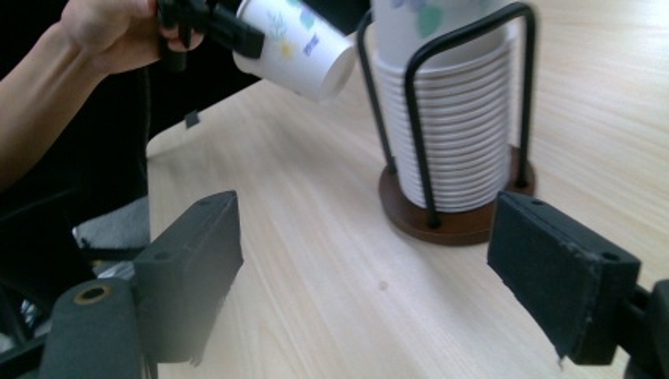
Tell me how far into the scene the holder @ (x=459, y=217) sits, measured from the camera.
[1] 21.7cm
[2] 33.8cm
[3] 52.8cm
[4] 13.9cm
[1]
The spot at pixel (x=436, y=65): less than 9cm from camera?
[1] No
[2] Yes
[1]
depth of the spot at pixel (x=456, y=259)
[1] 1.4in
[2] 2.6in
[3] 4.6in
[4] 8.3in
[4]
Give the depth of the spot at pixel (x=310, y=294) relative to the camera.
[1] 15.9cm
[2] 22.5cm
[2]
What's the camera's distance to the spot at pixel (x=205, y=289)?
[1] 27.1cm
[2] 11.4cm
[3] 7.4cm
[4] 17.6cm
[3]
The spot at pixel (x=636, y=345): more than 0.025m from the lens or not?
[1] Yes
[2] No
[1]
